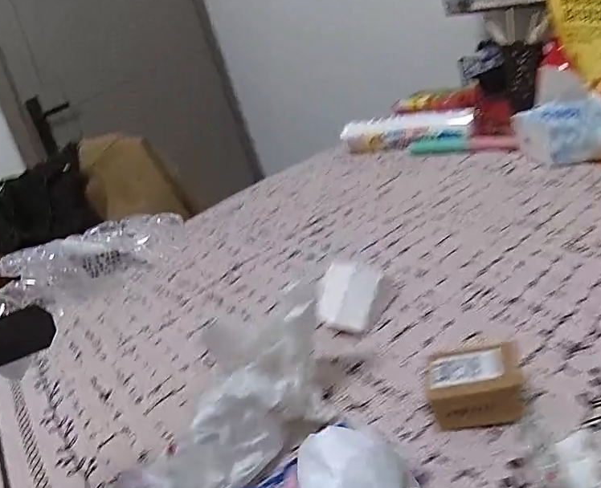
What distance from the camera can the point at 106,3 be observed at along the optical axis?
5.459ft

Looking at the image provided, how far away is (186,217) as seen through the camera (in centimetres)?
91.6

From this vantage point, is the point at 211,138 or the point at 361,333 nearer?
the point at 361,333

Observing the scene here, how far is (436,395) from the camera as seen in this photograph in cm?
21.8

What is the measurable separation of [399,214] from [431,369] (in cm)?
27.9

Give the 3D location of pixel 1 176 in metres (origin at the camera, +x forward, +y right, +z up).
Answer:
(1.543, -1.065, 0.311)

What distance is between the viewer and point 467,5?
89.3 cm

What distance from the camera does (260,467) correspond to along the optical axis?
0.766ft

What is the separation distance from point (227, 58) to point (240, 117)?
0.278 m

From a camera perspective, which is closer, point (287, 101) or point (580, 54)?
point (580, 54)

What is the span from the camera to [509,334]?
0.280 metres

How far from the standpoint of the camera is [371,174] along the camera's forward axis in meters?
0.641

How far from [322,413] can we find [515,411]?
106mm

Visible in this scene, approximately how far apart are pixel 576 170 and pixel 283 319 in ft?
1.345

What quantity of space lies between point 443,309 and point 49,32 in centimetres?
182.7

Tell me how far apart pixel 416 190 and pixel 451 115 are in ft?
0.609

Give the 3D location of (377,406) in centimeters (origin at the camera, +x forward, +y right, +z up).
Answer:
(25.8, 4.2, -8.9)

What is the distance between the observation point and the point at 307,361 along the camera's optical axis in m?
0.264

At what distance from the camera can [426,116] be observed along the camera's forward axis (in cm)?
68.5

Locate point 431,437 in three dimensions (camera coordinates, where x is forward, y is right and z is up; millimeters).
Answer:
(227, 65, -95)

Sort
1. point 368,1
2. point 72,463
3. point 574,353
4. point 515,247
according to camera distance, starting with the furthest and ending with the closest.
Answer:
point 368,1, point 515,247, point 72,463, point 574,353

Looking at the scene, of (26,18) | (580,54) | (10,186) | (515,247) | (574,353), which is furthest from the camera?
(26,18)

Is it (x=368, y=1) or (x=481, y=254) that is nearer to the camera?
(x=481, y=254)
